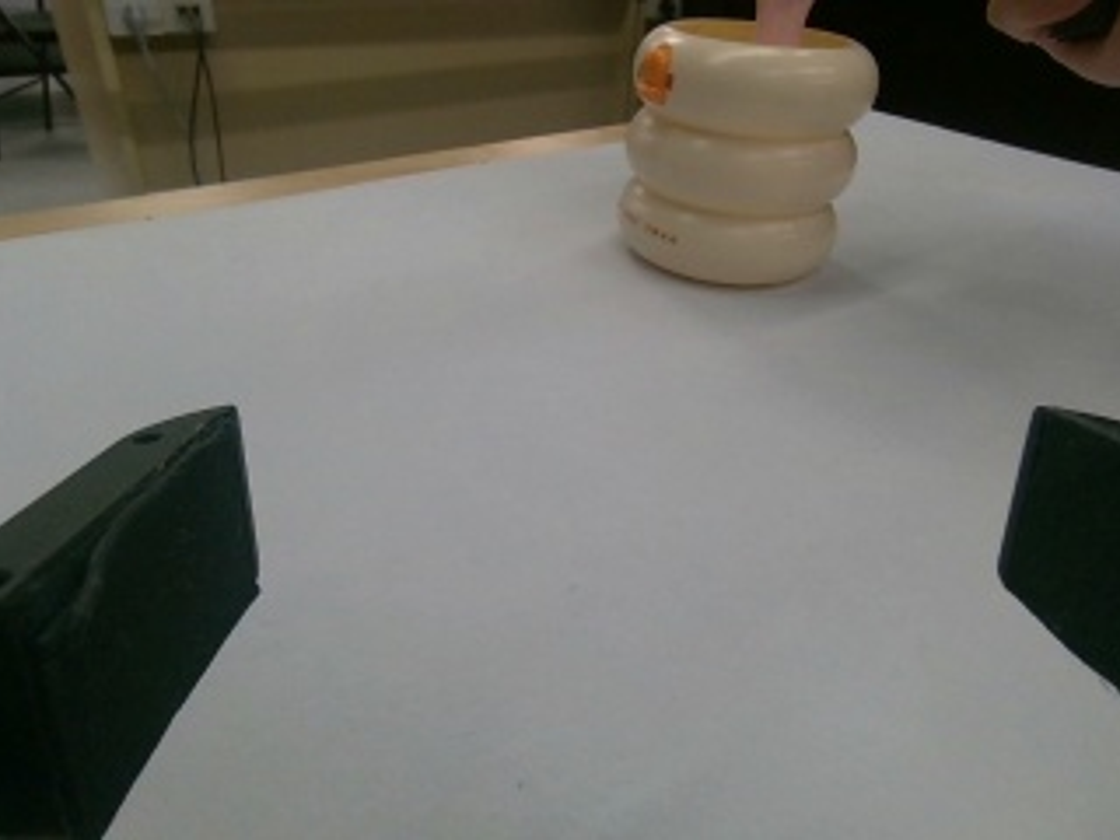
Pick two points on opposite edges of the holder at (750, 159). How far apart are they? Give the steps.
Physical size: about 9.6 cm
Edges: (636, 115), (851, 178)
Size in pixels = sqrt((851 - 636)^2 + (178 - 115)^2) = 224 px
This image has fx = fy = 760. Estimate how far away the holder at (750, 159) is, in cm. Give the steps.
Depth = focal length * physical size / size in pixels = 760 * 9.6 / 224 = 32.6 cm
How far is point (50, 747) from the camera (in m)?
0.056
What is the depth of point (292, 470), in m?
0.222
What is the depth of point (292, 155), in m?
1.492
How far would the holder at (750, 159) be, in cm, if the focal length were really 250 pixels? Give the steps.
Depth = focal length * physical size / size in pixels = 250 * 9.6 / 224 = 10.7 cm
